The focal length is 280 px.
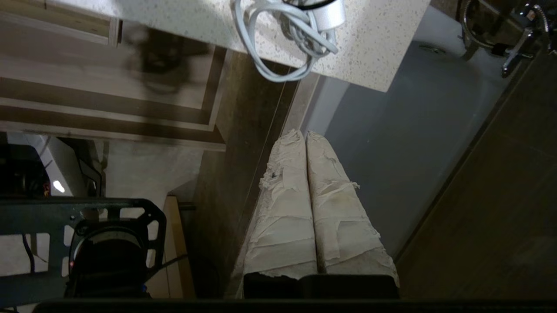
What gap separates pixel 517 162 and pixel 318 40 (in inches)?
30.64

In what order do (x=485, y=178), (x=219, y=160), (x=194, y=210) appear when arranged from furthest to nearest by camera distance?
(x=194, y=210) → (x=219, y=160) → (x=485, y=178)

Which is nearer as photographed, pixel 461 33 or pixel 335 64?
pixel 335 64

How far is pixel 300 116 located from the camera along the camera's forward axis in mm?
681

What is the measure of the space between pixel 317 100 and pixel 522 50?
15.96 inches

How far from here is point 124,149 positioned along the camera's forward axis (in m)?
1.137

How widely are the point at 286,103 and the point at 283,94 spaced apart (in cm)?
3.4

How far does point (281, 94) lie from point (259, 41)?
421 millimetres

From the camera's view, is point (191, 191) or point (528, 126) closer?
point (528, 126)

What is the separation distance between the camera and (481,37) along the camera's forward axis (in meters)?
0.642

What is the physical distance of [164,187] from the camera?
4.241ft

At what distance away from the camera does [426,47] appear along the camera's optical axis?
66.5 centimetres

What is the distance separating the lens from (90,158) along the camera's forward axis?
1.096m

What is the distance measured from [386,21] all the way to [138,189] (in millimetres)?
1212

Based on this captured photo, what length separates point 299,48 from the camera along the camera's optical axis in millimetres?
330

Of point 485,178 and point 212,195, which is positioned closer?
point 485,178

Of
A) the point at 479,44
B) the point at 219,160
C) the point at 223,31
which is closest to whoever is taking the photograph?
the point at 223,31

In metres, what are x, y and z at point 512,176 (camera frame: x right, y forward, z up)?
(0.633, 0.750, -0.047)

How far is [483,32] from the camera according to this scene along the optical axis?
64.7 centimetres

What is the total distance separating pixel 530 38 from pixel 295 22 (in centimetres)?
54.0

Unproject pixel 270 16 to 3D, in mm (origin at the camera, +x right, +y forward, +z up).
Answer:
(-10, 297, 152)

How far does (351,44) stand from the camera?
0.358 metres

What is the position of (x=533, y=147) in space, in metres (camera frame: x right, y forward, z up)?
(0.664, 0.721, 0.031)
